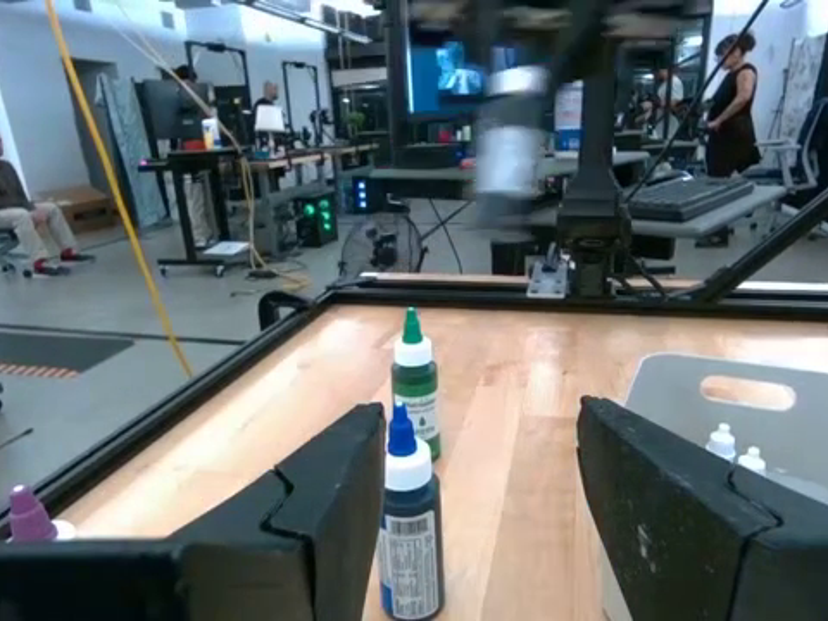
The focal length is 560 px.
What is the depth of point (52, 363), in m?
2.917
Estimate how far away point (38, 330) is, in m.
3.421
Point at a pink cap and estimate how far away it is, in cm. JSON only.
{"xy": [28, 514], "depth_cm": 22.3}
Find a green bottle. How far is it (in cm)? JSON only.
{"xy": [413, 380], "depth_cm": 40.9}
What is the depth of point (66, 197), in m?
5.048
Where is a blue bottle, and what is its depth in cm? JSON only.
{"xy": [411, 516], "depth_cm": 27.5}
